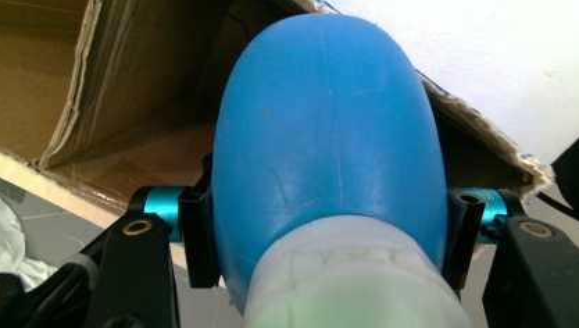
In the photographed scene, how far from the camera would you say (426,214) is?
75 millimetres

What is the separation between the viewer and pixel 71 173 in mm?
110

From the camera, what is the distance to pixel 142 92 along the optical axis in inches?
5.84

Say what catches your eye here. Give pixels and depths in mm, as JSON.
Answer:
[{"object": "bottle", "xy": [329, 136], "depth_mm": 73}]

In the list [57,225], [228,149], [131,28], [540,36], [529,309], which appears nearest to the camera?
[529,309]

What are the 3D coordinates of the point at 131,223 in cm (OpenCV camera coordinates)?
(-3.9, 1.4, 7.3)

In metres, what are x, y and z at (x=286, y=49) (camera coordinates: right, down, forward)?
(-0.001, -0.031, 0.081)

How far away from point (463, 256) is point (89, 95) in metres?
0.129

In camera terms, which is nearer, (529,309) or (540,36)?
(529,309)

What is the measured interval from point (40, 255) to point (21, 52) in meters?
1.427

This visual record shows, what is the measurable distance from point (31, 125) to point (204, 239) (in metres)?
0.098

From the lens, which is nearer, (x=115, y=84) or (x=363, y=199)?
(x=363, y=199)

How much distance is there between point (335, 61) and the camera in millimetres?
78

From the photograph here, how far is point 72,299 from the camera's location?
6.5cm

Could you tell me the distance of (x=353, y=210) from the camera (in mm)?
69

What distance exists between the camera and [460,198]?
8.3 centimetres

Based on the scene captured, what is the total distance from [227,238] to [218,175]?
1.6 cm

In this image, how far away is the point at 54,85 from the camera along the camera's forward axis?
154 millimetres
